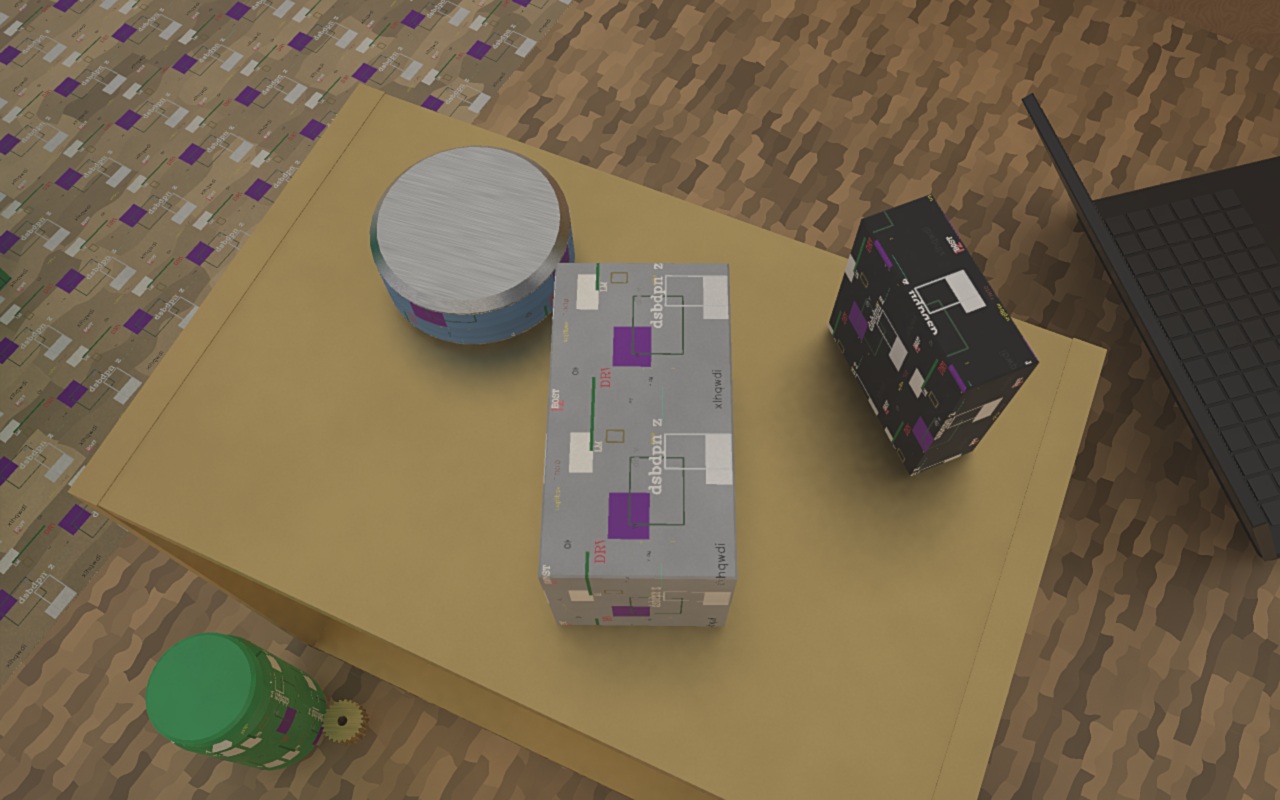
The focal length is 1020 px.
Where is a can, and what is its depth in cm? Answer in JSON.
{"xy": [472, 243], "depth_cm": 42.4}
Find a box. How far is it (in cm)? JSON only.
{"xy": [640, 447], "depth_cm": 34.6}
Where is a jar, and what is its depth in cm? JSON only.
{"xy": [235, 702], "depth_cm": 55.0}
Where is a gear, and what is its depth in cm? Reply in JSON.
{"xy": [339, 719], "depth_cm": 65.9}
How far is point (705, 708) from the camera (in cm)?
37.9
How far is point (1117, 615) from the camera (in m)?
0.693
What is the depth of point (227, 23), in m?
2.086
